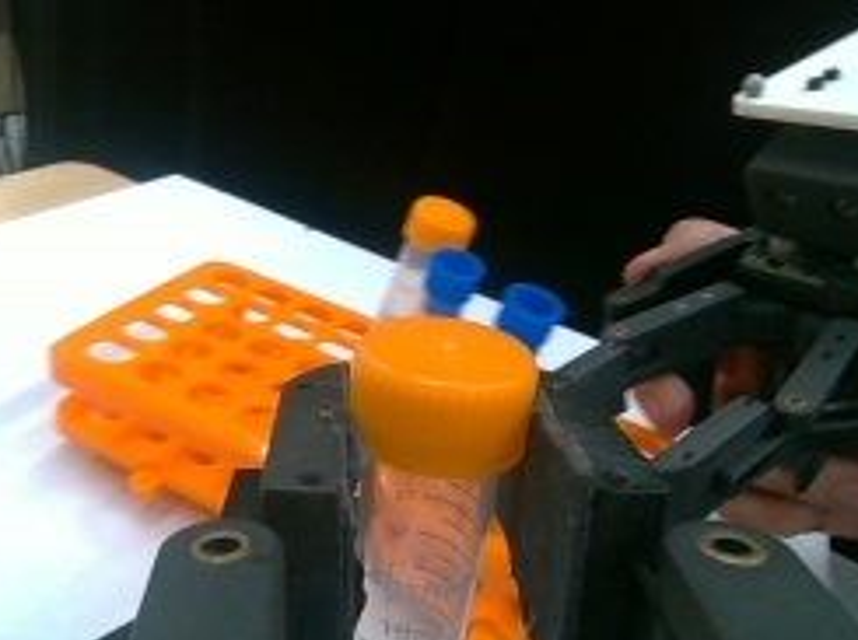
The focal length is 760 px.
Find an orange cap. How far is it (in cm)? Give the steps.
Location: (443, 396)
Endpoints: (351, 379), (530, 415)
Apparent size = √((530 − 351)² + (415 − 379)²) = 183 px
Physical size ≈ 2.3 cm
Depth = focal length × physical size / apparent size = 760 × 2.3 / 183 = 9.6 cm
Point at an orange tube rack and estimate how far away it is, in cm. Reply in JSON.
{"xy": [187, 344], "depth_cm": 31.1}
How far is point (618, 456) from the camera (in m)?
0.084
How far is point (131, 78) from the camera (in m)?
1.359
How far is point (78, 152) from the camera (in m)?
1.402
